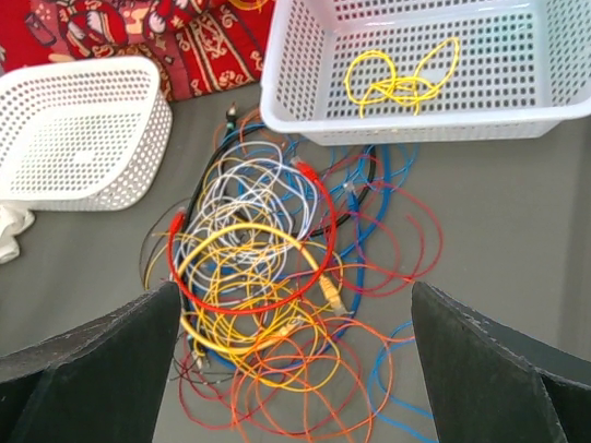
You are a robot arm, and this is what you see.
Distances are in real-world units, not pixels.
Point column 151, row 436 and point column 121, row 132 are 66.0 centimetres apart.
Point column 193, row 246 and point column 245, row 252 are 7.5 centimetres apart.
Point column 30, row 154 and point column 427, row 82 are 65.9 centimetres apart.
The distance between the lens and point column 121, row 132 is 69.9 centimetres.
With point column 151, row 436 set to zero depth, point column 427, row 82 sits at 42.0 centimetres.
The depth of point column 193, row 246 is 55.5 centimetres.
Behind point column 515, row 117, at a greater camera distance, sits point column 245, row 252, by 13.6 centimetres.
